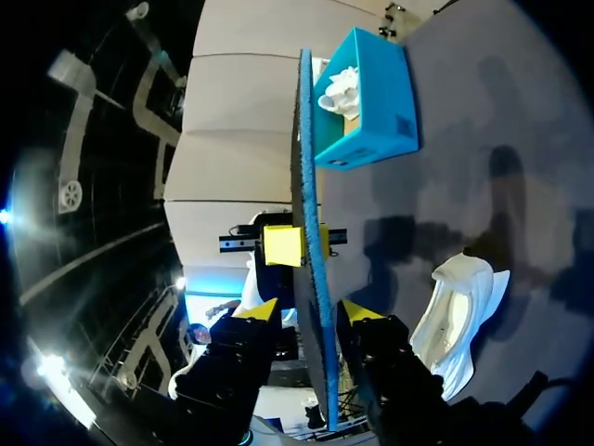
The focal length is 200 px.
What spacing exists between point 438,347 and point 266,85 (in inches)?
79.98

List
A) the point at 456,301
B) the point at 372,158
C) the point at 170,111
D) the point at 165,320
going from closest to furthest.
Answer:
the point at 456,301, the point at 372,158, the point at 170,111, the point at 165,320

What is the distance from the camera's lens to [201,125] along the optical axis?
146.7cm

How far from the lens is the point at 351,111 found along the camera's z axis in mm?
516

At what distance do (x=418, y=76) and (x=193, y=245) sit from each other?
1994 millimetres

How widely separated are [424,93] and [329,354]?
0.451m

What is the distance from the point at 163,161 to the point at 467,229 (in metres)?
5.953

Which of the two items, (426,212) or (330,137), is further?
(330,137)

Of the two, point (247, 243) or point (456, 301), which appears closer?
point (247, 243)

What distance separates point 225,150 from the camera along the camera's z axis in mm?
1527

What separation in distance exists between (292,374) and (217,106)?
11.079 ft

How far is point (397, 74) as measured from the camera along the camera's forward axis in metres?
0.291

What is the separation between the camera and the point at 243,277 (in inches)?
77.24

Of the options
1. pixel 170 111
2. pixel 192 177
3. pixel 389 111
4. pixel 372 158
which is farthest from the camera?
pixel 170 111

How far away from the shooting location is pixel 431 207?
0.308 m

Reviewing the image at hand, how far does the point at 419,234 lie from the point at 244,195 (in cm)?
141.7

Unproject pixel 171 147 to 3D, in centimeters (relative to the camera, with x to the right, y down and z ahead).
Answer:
(-385.7, -225.9, 408.0)

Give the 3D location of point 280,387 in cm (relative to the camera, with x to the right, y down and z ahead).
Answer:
(-46.4, 252.7, 231.7)

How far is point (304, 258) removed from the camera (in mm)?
107

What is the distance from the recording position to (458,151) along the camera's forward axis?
23.5 cm

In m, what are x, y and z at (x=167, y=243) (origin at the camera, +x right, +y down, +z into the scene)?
(-4.050, 0.435, 4.478)

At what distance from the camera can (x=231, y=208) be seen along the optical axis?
1.496 meters

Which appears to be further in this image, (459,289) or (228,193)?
(228,193)
